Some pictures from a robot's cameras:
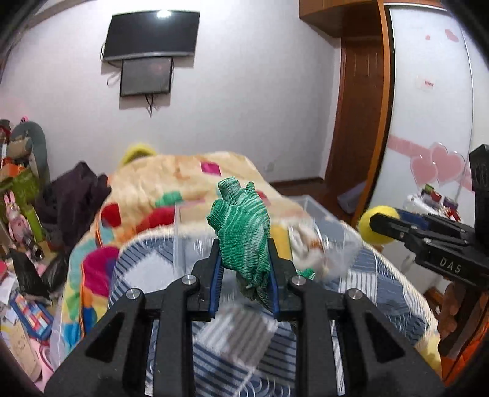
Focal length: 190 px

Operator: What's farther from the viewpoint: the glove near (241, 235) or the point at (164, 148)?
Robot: The point at (164, 148) is the more distant one.
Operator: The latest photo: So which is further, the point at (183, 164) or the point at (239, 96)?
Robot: That's the point at (239, 96).
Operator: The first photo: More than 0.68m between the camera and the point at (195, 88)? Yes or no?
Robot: Yes
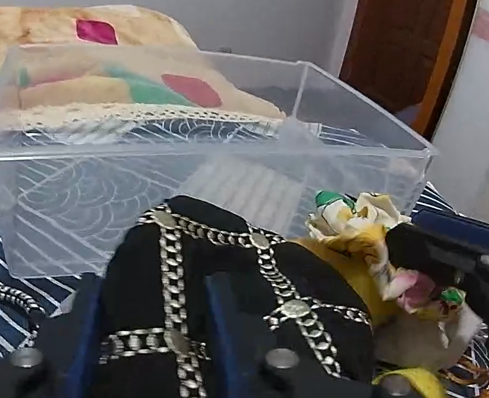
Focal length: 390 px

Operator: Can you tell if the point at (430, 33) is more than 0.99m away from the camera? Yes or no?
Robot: Yes
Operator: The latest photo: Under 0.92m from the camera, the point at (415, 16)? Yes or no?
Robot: No
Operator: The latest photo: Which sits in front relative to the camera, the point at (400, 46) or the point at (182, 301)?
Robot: The point at (182, 301) is closer.
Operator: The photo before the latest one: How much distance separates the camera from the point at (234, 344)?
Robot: 0.16m.
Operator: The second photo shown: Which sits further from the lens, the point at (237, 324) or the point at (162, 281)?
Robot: It's the point at (162, 281).
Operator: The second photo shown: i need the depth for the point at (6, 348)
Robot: Approximately 0.13m.
